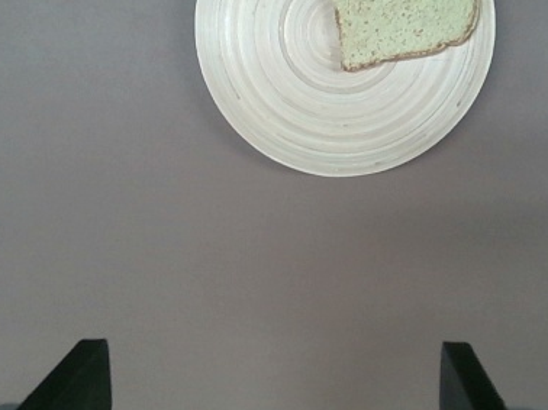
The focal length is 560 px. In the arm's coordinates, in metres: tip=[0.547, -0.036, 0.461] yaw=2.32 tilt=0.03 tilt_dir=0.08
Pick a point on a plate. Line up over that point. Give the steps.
Plate: at (324, 119)
Where the gripper would land: (308, 177)
Offset right in the picture ≈ 0.017 m
Offset up in the picture ≈ 0.059 m
Picture right, in the arm's axes = (cos(yaw), sin(yaw)) = (cos(2.32), sin(2.32)) = (-0.681, 0.732)
Picture up, in the arm's axes = (-sin(yaw), cos(yaw)) = (-0.732, -0.681)
Move = offset right × picture right + offset up × picture up = 0.017 × (-0.681, 0.732) + 0.059 × (-0.732, -0.681) = (-0.055, -0.028) m
Goal = tip + move = (0.547, -0.036) + (-0.055, -0.028) = (0.492, -0.064) m
Distance to move = √((-0.055)² + (-0.028)²) = 0.062 m
Lined up to begin with (within 0.02 m)? 0.062 ≥ 0.02, so no
